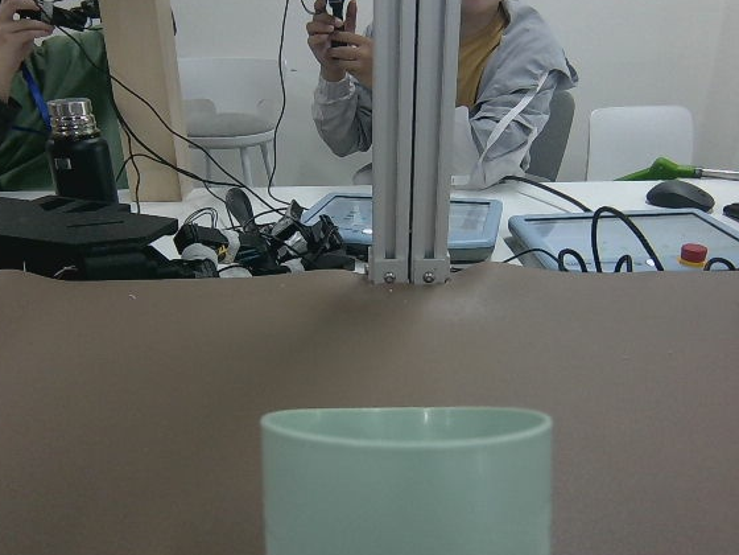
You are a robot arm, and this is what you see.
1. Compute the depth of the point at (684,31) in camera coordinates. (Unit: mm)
2140
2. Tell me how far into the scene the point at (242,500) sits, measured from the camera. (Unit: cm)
29.4
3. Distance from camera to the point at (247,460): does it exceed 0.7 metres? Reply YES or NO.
NO
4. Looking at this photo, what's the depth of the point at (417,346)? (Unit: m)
0.427
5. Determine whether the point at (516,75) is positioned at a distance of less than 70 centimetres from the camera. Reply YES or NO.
NO
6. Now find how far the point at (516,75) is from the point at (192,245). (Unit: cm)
76.3
